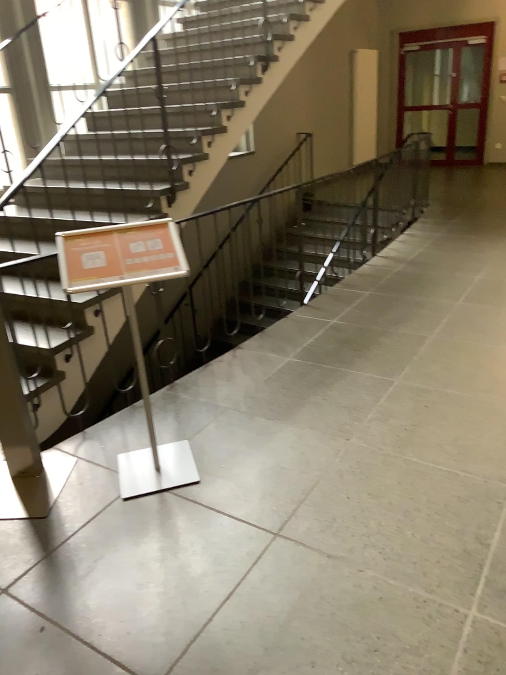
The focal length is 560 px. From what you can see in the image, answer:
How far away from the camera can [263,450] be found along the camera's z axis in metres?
2.56

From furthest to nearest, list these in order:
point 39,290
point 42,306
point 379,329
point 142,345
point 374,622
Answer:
point 379,329 > point 42,306 > point 142,345 > point 39,290 > point 374,622

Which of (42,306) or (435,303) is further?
(435,303)

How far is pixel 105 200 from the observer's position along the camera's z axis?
4137 mm

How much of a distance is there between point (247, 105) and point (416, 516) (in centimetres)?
357

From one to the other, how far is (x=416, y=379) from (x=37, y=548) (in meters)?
2.05

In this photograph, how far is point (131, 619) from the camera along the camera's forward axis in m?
1.76

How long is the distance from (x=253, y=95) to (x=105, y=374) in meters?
2.69

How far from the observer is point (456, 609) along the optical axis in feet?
5.59

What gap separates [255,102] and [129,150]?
44.1 inches

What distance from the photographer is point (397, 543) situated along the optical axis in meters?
1.98

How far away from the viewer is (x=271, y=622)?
5.64 ft

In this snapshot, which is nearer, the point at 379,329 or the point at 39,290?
the point at 39,290

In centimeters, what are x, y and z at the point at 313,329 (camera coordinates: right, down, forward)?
(42, 0, 382)

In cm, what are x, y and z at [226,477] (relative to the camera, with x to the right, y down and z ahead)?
(-11, 63, 240)

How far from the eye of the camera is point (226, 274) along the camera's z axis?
3.60m

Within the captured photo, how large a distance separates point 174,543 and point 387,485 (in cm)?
88

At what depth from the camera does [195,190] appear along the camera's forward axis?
411 cm

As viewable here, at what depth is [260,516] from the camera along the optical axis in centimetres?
216

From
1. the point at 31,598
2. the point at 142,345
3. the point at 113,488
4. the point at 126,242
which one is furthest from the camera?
the point at 142,345

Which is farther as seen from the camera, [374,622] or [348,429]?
[348,429]

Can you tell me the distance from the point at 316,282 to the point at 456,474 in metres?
2.46

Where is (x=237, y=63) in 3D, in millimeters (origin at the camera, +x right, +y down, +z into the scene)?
(-113, -2059, 4312)
